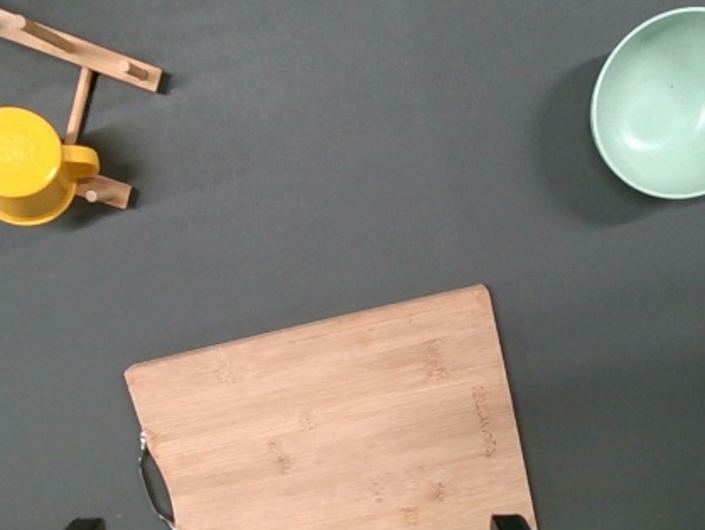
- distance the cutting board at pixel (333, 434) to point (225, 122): 29 cm
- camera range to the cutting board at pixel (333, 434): 58 cm
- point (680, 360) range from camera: 57 cm
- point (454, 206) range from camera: 56 cm
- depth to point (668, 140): 53 cm
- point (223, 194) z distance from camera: 57 cm
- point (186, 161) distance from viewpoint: 56 cm
